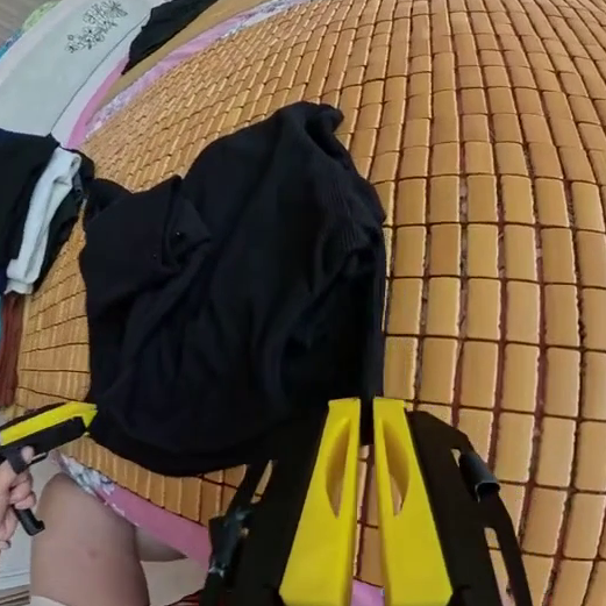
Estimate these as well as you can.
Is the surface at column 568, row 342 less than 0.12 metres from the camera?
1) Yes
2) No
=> 2
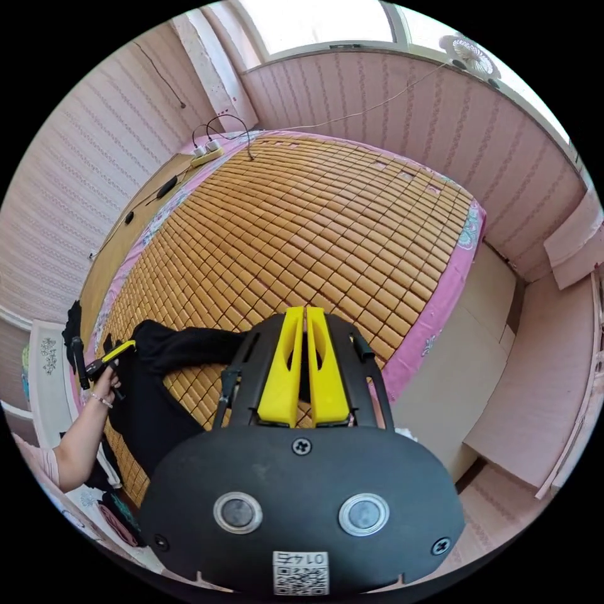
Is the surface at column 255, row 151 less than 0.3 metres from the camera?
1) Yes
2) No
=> 2
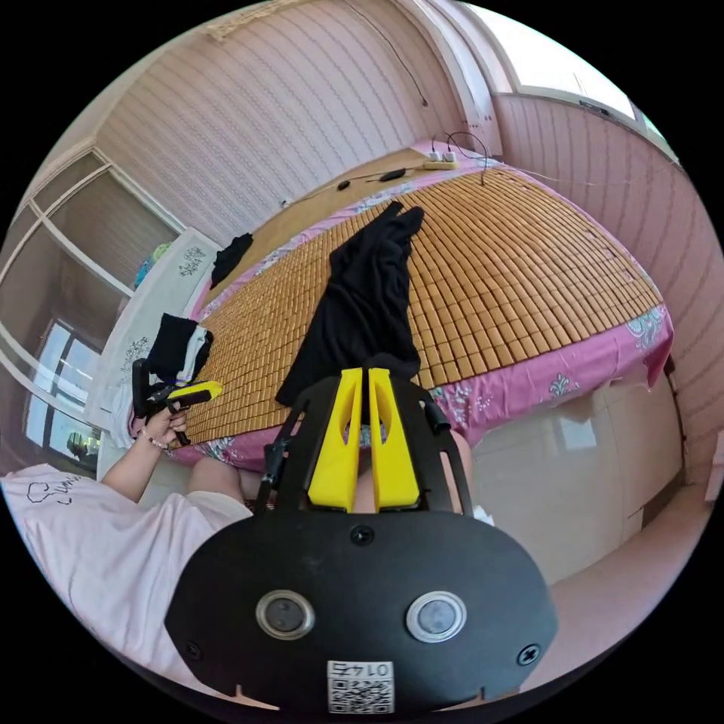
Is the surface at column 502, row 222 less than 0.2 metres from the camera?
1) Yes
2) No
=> 2
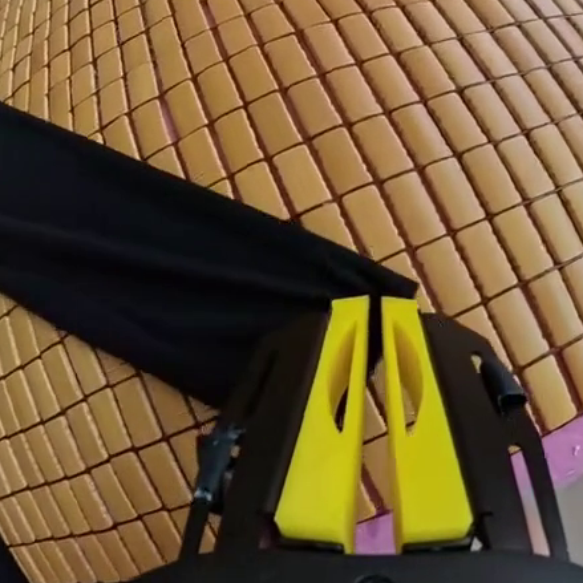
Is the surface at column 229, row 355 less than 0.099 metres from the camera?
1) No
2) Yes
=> 1
